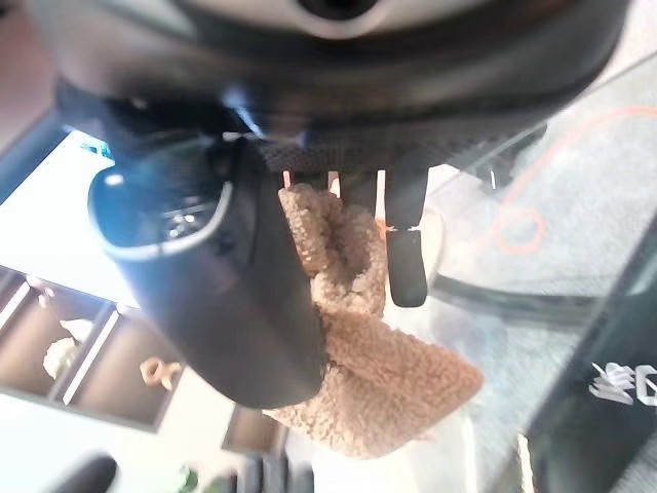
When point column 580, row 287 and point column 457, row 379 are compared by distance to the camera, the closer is point column 457, row 379.
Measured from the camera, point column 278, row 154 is 6.3 cm away.
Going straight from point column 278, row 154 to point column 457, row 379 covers 7.4 cm.
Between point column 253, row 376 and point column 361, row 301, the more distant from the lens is point column 361, row 301.
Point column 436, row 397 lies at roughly 8.3 cm from the camera.
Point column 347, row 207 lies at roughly 11.5 cm from the camera.
